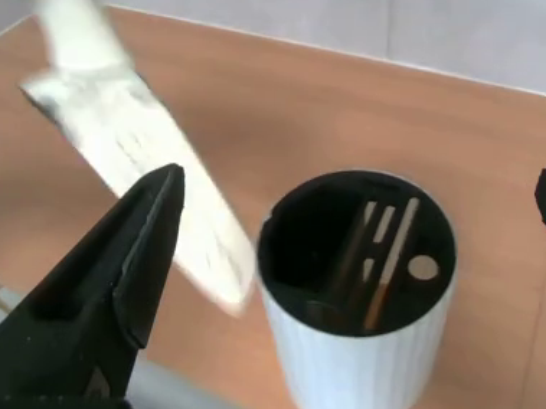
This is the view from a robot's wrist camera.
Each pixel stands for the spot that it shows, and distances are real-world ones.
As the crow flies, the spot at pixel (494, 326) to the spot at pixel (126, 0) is 992 mm.
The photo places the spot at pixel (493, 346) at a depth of 481 mm.
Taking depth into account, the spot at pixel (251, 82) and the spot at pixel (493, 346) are 601 mm apart.
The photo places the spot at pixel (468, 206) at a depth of 602 mm.
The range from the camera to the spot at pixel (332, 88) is 818 mm.
